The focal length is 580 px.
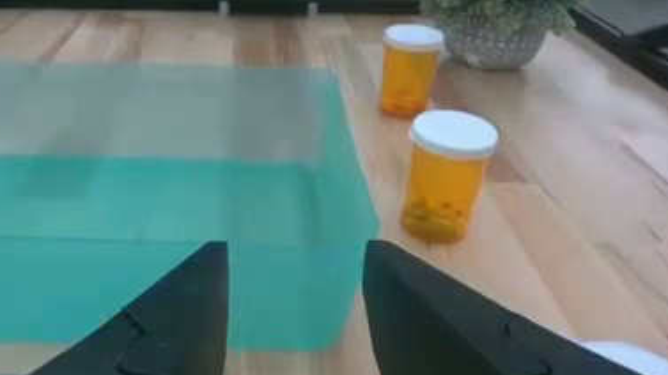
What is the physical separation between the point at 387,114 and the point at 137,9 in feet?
1.22

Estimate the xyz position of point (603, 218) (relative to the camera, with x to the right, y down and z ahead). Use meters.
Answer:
(0.164, 0.019, 0.387)

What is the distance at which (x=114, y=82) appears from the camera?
0.36m

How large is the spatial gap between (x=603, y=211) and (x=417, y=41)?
0.17m

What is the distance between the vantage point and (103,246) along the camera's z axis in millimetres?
211

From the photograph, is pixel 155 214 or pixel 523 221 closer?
pixel 155 214

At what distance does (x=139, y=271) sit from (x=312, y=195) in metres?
0.17

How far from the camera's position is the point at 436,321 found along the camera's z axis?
7.7cm

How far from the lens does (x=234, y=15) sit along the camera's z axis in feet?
2.21

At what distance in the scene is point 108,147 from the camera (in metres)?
0.39

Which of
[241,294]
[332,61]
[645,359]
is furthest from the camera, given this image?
[332,61]

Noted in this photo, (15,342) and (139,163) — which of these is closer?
(15,342)

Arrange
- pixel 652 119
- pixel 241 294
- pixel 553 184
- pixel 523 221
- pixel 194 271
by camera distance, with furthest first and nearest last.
pixel 652 119, pixel 553 184, pixel 523 221, pixel 241 294, pixel 194 271

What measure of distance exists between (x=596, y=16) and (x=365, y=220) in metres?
0.59

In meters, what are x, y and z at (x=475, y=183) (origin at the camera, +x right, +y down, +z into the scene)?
(0.076, -0.003, 0.331)

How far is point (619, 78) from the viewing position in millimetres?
593

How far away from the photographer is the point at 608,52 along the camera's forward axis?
0.66m

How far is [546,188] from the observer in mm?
411

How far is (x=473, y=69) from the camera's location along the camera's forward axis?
1.910 feet

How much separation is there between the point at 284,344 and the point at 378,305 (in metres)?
0.18

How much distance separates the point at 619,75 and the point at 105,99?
0.49m

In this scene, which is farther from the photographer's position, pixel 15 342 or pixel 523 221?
pixel 523 221

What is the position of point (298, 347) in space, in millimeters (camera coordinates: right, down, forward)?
(-17, 74, 268)
